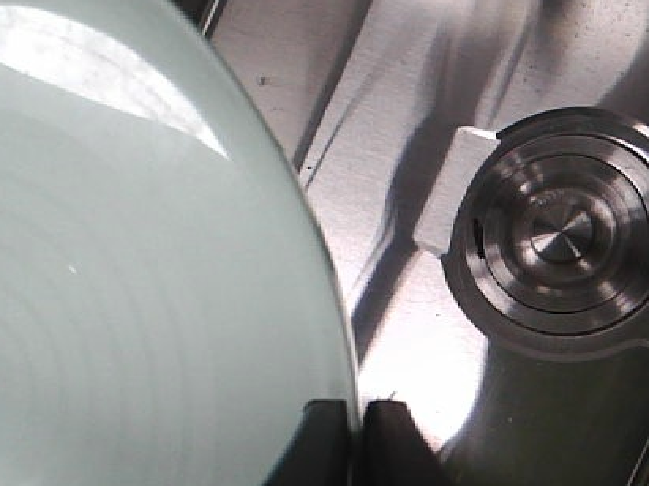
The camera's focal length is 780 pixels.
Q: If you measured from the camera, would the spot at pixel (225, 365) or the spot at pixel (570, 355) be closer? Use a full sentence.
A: Depth-wise, of the spot at pixel (225, 365) and the spot at pixel (570, 355), the nearer is the spot at pixel (225, 365).
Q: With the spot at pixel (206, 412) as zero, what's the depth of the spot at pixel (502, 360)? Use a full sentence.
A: The spot at pixel (502, 360) is farther from the camera than the spot at pixel (206, 412) by 266 mm.
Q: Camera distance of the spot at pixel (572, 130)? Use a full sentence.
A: Relative to the camera, the spot at pixel (572, 130) sits at a depth of 414 mm.
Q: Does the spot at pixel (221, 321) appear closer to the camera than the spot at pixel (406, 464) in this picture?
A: No.
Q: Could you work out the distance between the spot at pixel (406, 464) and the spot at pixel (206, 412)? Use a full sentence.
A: The segment joining the spot at pixel (406, 464) and the spot at pixel (206, 412) has a length of 59 mm.
